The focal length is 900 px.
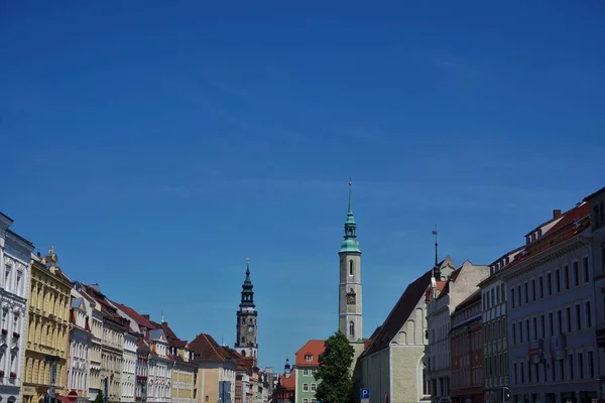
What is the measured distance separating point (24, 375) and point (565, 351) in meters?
34.8

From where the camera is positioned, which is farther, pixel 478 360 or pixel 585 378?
pixel 478 360

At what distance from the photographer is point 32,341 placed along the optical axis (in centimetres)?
6197

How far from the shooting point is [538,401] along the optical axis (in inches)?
2328

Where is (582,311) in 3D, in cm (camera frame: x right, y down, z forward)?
(1561, 616, 5047)

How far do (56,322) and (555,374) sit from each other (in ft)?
121

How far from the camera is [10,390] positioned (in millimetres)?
56781

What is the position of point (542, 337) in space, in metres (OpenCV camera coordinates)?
(15.45, 8.71, 58.09)

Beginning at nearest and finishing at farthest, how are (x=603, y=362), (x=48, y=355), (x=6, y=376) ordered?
(x=603, y=362) → (x=6, y=376) → (x=48, y=355)

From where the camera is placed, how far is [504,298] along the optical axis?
6738 cm

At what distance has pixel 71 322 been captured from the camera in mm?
74625

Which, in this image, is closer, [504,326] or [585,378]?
[585,378]

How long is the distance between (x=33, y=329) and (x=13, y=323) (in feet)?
16.1

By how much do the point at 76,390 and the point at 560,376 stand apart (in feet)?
137

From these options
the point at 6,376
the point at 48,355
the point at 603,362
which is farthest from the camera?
the point at 48,355

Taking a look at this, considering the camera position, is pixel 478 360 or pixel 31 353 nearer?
pixel 31 353

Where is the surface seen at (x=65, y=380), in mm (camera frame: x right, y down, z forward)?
(-19134, 14422, 72875)

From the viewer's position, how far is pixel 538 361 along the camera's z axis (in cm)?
5847

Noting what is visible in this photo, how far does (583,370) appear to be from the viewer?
166 ft

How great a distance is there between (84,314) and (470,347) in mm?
34053

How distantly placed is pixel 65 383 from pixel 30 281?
1532 centimetres

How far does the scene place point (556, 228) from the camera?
197 feet

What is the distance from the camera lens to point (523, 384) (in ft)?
204
